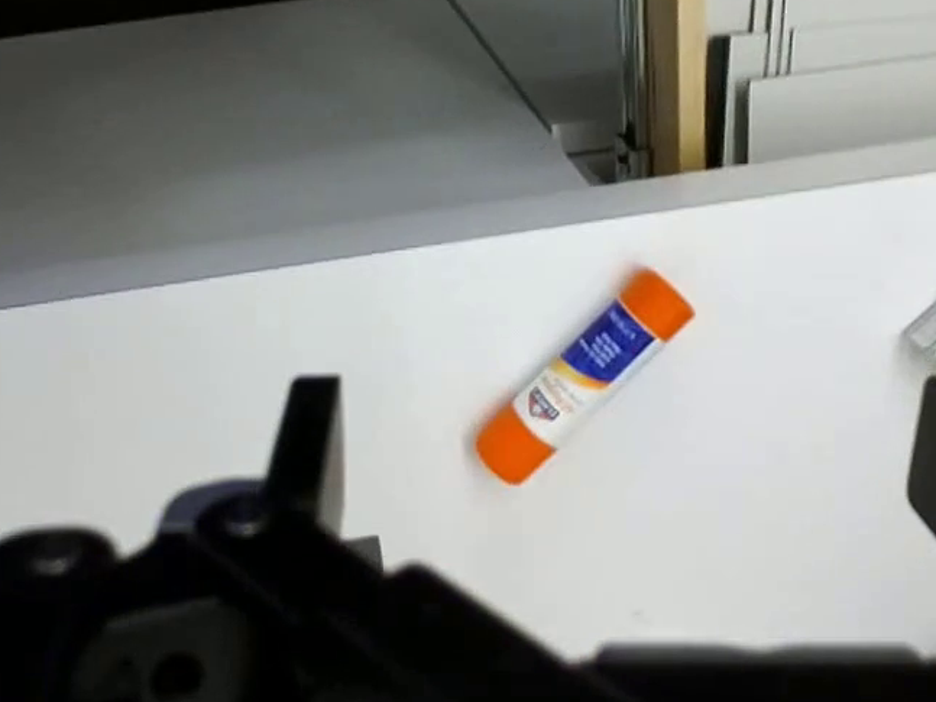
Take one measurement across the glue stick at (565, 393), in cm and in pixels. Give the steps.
Real span ~ 10.2 cm
Endpoints: (490, 469), (672, 287)
Span in pixels = sqrt((672 - 490)**2 + (469 - 287)**2) = 257 px
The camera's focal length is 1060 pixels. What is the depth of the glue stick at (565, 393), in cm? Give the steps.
Distance = focal length * real span / span in pixels = 1060 * 10.2 / 257 = 42.1 cm
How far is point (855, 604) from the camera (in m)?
0.498
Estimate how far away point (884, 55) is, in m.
0.541
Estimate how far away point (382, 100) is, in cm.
71.2
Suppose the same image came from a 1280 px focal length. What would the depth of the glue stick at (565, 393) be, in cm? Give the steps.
Distance = focal length * real span / span in pixels = 1280 * 10.2 / 257 = 50.8 cm
